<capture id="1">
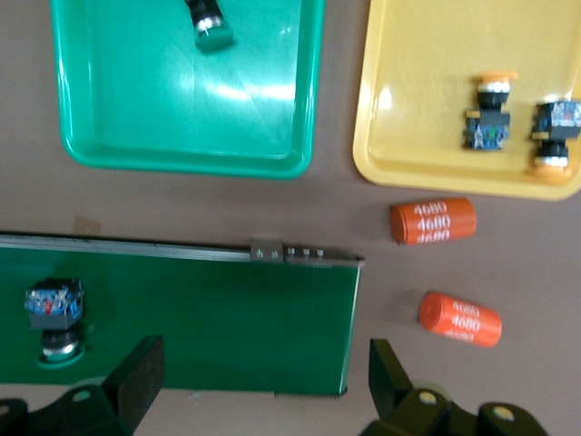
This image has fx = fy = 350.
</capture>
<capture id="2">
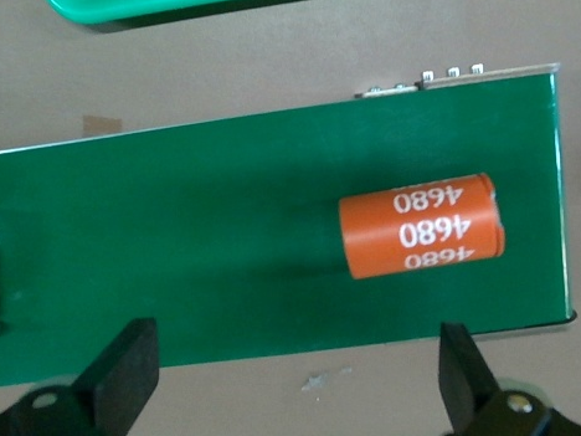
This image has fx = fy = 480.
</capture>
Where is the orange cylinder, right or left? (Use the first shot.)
Right.

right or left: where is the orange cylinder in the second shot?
Right.

